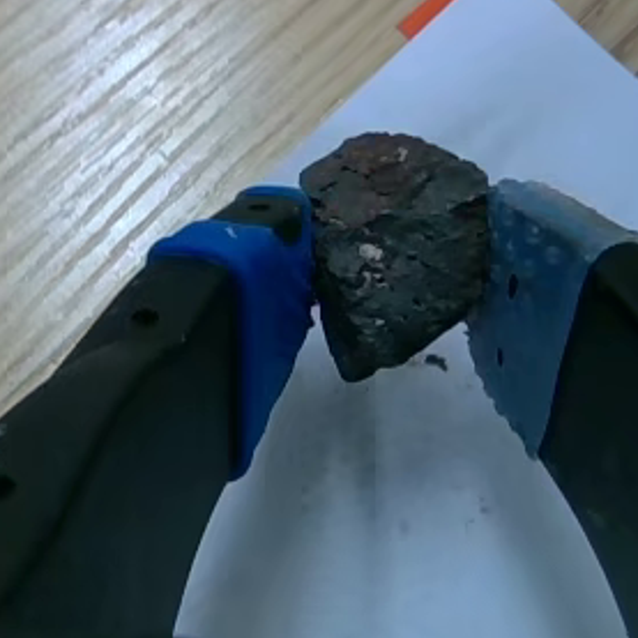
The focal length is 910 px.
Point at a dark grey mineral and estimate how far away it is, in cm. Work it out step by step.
Pixel: (397, 203)
Opposite edges: (388, 134), (417, 351)
Size in the image = sqrt((417 - 388)**2 + (351 - 134)**2) = 219 px
Physical size ~ 3.0 cm
Depth = focal length * physical size / size in the image = 910 * 3.0 / 219 = 12.5 cm
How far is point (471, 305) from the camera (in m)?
0.127
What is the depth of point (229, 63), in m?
0.154
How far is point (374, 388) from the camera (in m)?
0.133
